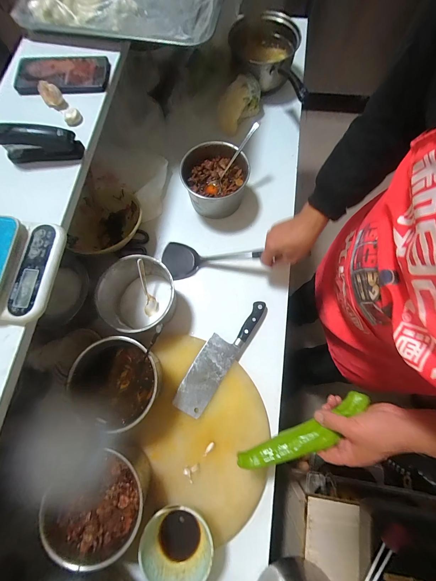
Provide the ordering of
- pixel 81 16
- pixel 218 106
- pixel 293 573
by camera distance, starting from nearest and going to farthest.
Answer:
1. pixel 293 573
2. pixel 81 16
3. pixel 218 106

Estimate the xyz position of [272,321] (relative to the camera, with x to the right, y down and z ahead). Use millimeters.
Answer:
(129, 75, 607)

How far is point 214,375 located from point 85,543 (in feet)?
1.062

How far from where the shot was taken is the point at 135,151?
678mm

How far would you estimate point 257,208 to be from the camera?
667 millimetres

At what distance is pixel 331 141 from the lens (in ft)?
5.402

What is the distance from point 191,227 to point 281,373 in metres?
0.406

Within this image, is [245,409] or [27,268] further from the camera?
[245,409]

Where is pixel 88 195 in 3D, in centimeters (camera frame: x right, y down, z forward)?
(-31.0, -22.6, 61.2)

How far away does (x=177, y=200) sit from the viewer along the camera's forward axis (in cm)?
66.1

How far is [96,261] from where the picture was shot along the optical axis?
57.0cm

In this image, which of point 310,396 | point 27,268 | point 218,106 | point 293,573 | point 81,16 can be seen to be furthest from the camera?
point 310,396

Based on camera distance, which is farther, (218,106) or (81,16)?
(218,106)

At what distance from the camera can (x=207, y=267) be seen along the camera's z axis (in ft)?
2.027

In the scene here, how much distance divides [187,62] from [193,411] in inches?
35.17

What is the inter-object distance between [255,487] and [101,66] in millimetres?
821

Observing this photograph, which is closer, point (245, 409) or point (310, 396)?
point (245, 409)

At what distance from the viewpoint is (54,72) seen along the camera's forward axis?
44.7 centimetres

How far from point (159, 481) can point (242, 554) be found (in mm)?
203

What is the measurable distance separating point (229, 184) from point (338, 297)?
36.8 centimetres

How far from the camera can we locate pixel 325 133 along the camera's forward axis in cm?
160.7

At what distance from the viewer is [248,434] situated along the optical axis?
497mm

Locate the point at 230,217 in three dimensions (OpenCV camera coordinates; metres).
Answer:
(0.033, -0.189, 0.661)
